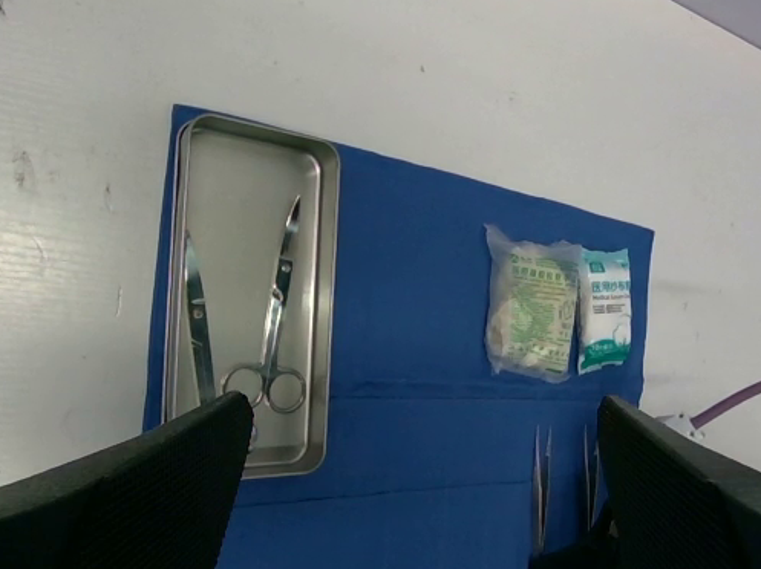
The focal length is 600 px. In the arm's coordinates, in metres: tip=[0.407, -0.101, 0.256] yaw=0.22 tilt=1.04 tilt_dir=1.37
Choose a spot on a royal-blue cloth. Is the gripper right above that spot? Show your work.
Royal-blue cloth: at (380, 562)
Where the gripper would land: (203, 373)
Gap right in the picture ~ 0.120 m
Gap up in the picture ~ -0.132 m
Picture right, in the arm's axes = (cos(yaw), sin(yaw)) = (cos(0.22), sin(0.22)) = (0.976, 0.218)
Picture up, in the arm's axes = (-sin(yaw), cos(yaw)) = (-0.218, 0.976)
Move = gap right * picture right + gap up * picture up = 0.120 * (0.976, 0.218) + (-0.132) * (-0.218, 0.976) = (0.146, -0.103) m
New position = tip + move = (0.407, -0.101) + (0.146, -0.103) = (0.553, -0.204) m
Distance to move = sqrt(0.146**2 + (-0.103)**2) = 0.179 m
Lined up (within 0.02 m)? 0.179 >= 0.02, so no
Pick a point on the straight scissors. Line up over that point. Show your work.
Straight scissors: at (268, 370)
Where the gripper would land: (203, 373)
Gap right in the picture ~ 0.038 m
Gap up in the picture ~ 0.002 m
Picture right, in the arm's axes = (cos(yaw), sin(yaw)) = (cos(0.22), sin(0.22)) = (0.976, 0.218)
Picture up, in the arm's axes = (-sin(yaw), cos(yaw)) = (-0.218, 0.976)
Move = gap right * picture right + gap up * picture up = 0.038 * (0.976, 0.218) + 0.002 * (-0.218, 0.976) = (0.037, 0.010) m
New position = tip + move = (0.407, -0.101) + (0.037, 0.010) = (0.444, -0.091) m
Distance to move = sqrt(0.037**2 + 0.010**2) = 0.038 m
Lined up to begin with (within 0.02 m)? 0.038 >= 0.02, so no
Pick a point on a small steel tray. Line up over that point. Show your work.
Small steel tray: at (241, 175)
Where the gripper would land: (203, 373)
Gap right in the picture ~ 0.017 m
Gap up in the picture ~ 0.119 m
Picture right, in the arm's axes = (cos(yaw), sin(yaw)) = (cos(0.22), sin(0.22)) = (0.976, 0.218)
Picture up, in the arm's axes = (-sin(yaw), cos(yaw)) = (-0.218, 0.976)
Move = gap right * picture right + gap up * picture up = 0.017 * (0.976, 0.218) + 0.119 * (-0.218, 0.976) = (-0.009, 0.120) m
New position = tip + move = (0.407, -0.101) + (-0.009, 0.120) = (0.398, 0.019) m
Distance to move = sqrt((-0.009)**2 + 0.120**2) = 0.120 m
Lined up to begin with (within 0.02 m)? 0.120 >= 0.02, so no
